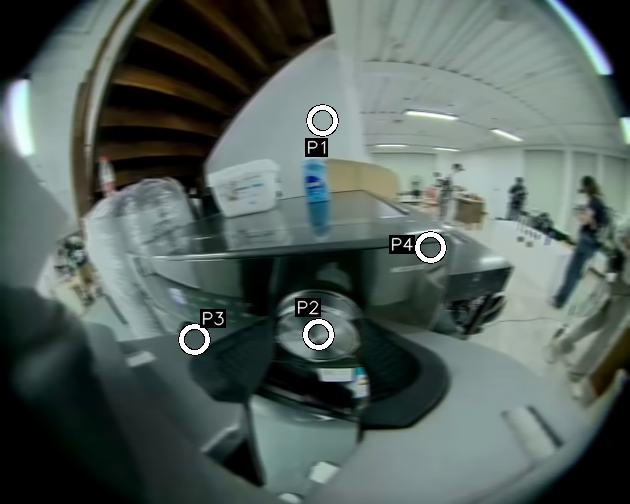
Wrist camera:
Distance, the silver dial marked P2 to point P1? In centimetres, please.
Looks like 167.8 centimeters.

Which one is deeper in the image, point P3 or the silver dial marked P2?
the silver dial marked P2

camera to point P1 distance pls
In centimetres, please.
Its depth is about 117.9 centimeters.

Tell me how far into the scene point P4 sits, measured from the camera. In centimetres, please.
8.1 centimeters, roughly.

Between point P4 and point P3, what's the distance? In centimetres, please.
~13.6 centimeters

